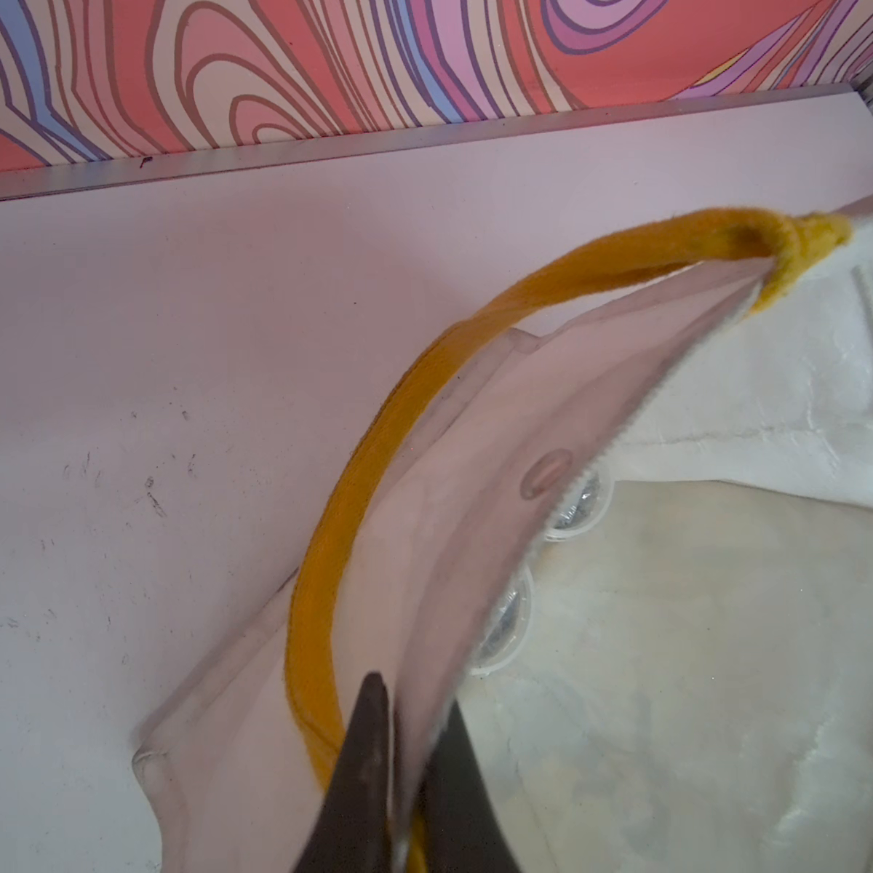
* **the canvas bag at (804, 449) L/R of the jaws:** Right.
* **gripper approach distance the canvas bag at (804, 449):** 12 centimetres.
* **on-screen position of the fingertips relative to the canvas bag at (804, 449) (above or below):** Below.
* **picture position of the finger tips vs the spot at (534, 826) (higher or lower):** Higher.
